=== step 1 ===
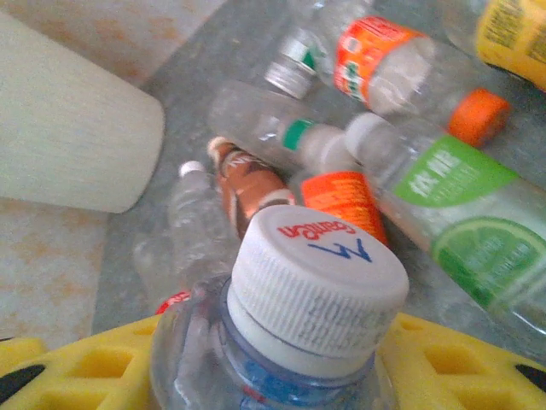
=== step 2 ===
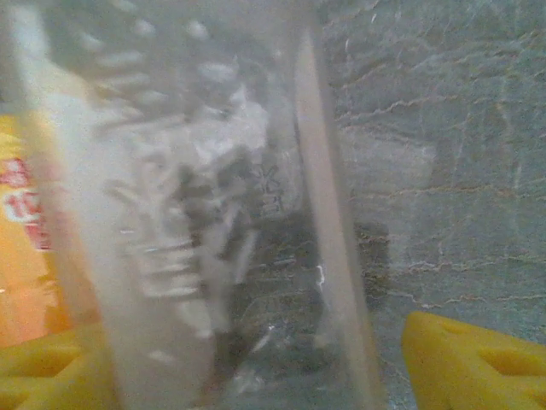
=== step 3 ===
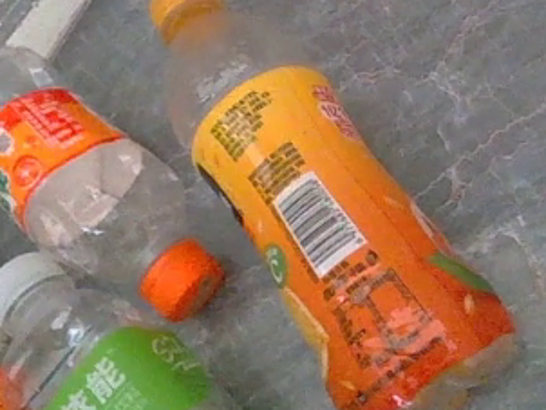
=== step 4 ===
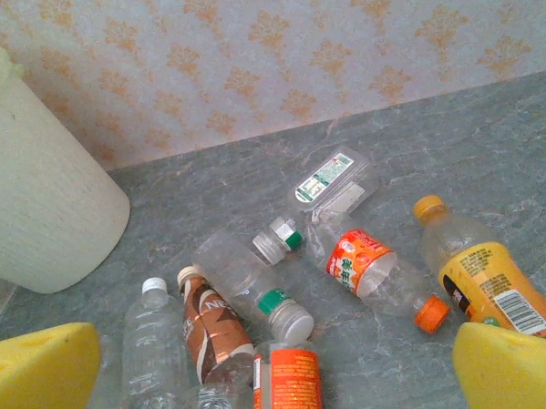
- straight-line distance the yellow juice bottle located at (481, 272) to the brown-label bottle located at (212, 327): 24.3 centimetres
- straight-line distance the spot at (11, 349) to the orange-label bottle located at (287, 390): 25.0 centimetres
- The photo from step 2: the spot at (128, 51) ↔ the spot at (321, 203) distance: 10.2 centimetres
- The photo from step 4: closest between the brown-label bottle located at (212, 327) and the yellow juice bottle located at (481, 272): the yellow juice bottle
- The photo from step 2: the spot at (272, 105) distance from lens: 13.8 centimetres
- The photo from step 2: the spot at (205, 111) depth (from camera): 13.9 centimetres
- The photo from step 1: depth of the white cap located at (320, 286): 5.1 centimetres
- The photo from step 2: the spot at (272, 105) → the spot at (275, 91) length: 0.6 centimetres
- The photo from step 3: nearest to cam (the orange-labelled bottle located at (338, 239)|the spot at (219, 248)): the orange-labelled bottle located at (338, 239)
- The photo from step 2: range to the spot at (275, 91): 13.8 centimetres
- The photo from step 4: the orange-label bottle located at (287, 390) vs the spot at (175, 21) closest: the orange-label bottle located at (287, 390)
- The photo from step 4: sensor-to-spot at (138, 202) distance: 63.3 centimetres
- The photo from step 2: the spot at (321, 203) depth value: 13.9 centimetres
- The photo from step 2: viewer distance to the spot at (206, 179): 13.5 centimetres
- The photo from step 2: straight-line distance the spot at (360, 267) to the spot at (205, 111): 9.2 centimetres
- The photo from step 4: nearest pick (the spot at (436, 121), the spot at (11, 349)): the spot at (11, 349)
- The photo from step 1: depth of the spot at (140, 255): 37.3 centimetres
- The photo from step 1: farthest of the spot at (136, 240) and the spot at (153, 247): the spot at (136, 240)
